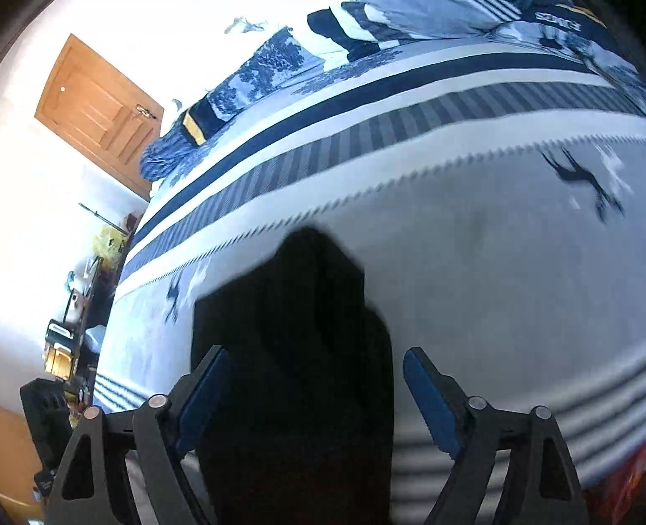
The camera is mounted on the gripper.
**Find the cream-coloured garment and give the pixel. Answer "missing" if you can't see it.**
missing

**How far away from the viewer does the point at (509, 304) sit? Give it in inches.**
6.2 inches

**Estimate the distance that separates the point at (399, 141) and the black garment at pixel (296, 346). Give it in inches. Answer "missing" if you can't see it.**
10.8 inches

